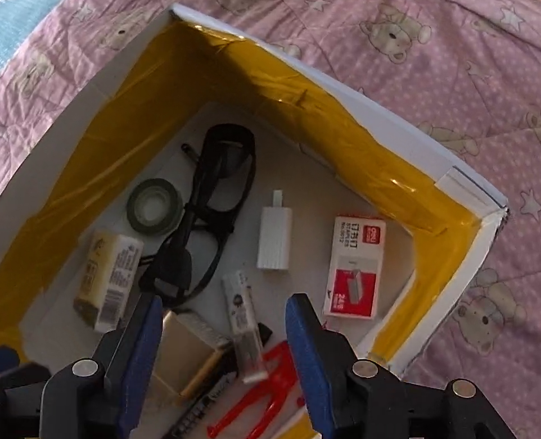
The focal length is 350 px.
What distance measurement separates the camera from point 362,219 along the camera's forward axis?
24.3 cm

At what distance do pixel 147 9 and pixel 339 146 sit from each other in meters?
0.283

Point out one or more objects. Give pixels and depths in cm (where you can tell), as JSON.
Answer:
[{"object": "box", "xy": [463, 200], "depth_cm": 15.3}, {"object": "soft quilt", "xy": [533, 76]}, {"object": "glasses", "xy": [213, 211]}, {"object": "lighter", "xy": [242, 324], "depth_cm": 23.2}]

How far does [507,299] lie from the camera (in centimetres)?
22.6

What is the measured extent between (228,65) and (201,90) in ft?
0.196

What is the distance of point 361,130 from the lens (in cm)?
17.6

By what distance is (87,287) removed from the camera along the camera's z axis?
0.762 ft

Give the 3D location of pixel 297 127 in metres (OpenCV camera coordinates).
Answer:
(0.020, -0.063, 0.234)

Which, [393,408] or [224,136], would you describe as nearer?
[393,408]

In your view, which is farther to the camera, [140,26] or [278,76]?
[140,26]

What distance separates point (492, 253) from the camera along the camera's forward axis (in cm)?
23.7

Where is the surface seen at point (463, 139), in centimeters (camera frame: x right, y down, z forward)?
(17.1, -6.7, 26.4)

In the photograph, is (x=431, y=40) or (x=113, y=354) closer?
(x=113, y=354)

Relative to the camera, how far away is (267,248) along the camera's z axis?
0.231m

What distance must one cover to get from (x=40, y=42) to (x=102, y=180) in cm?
26.1

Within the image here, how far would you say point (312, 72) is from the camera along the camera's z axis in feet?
0.522

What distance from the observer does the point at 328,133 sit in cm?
21.0

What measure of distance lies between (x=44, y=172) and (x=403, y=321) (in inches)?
9.25
